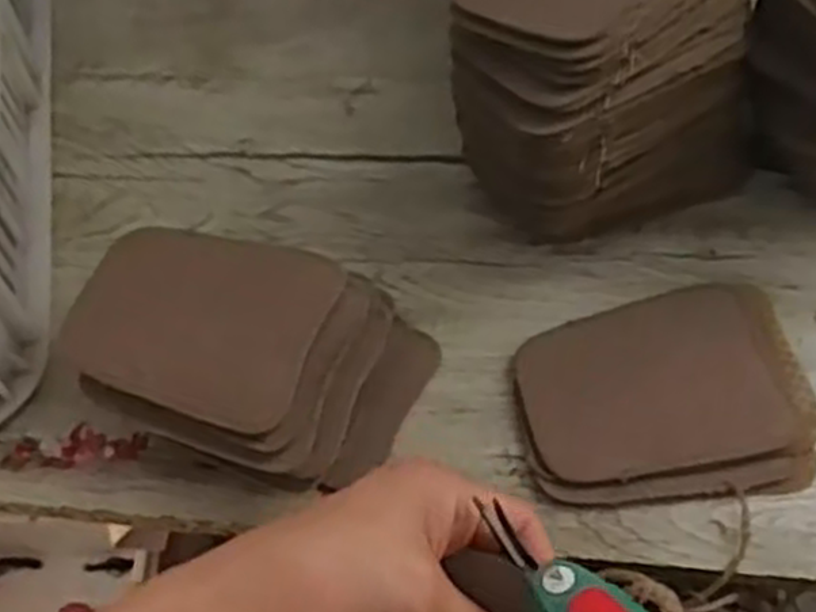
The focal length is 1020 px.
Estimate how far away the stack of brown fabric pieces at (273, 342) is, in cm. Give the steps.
Edges: (86, 282), (409, 411)
Real span ≈ 16.0 cm
Span in the image = √((409 − 86)² + (411 − 282)²) = 348 px
Depth = focal length × real span / span in the image = 1020 × 16.0 / 348 = 46.9 cm
